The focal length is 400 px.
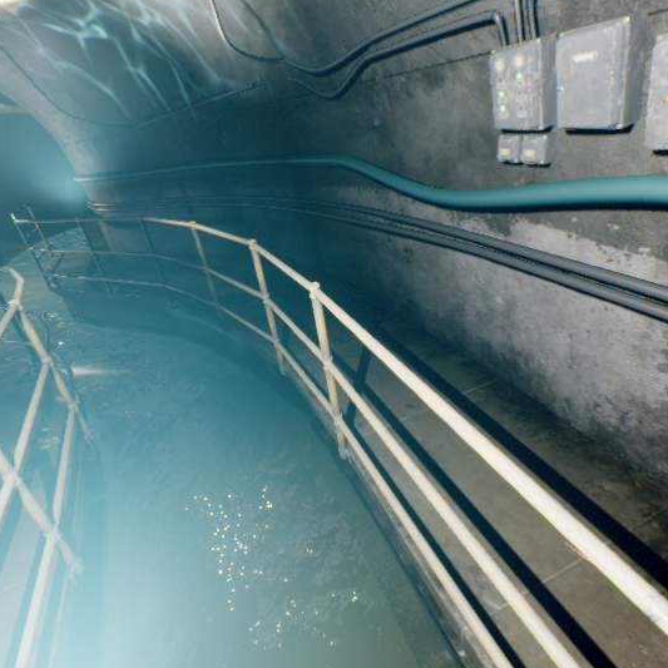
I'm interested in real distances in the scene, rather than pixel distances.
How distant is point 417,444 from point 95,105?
6.63 metres

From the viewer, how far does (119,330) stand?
6.92 meters

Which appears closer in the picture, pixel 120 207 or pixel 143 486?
pixel 143 486

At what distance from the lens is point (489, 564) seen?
1385 millimetres

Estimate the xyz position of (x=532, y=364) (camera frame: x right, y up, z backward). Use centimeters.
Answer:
(139, -20, -292)

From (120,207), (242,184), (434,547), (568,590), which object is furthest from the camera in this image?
(120,207)

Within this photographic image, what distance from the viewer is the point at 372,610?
9.56 ft

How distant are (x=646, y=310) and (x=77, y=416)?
3963 millimetres

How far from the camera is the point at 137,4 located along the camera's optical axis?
394cm

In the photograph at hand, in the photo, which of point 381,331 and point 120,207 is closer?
point 381,331

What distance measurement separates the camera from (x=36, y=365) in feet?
15.0

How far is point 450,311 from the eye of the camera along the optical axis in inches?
140

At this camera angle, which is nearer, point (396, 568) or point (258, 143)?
point (396, 568)

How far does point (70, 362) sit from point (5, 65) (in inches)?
178

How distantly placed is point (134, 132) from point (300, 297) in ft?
12.7

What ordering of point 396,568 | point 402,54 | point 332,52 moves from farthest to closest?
1. point 332,52
2. point 396,568
3. point 402,54

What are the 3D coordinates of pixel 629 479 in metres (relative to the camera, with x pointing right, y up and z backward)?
(1.66, -0.81, -2.41)

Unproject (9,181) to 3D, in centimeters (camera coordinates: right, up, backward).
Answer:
(-1218, 576, -1413)

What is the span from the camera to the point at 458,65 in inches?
94.1

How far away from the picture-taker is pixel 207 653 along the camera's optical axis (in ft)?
9.22

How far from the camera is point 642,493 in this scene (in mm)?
2327

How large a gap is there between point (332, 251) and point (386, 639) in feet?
12.0

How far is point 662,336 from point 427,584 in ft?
5.53
